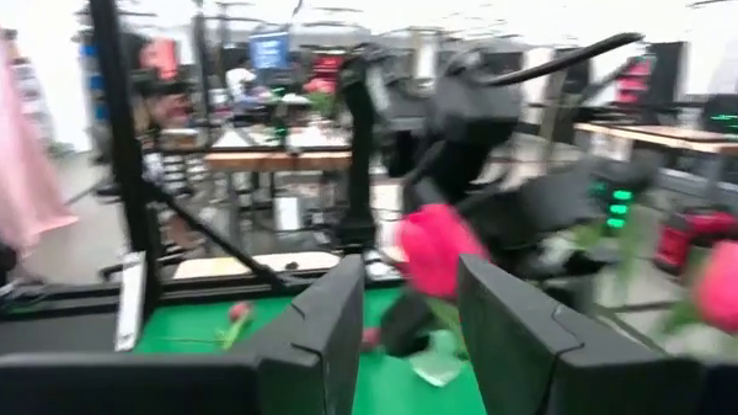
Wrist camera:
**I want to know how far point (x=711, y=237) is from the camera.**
2.54 metres

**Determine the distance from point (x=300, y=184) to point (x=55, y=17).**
3.25 metres

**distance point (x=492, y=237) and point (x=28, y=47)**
5.23 metres

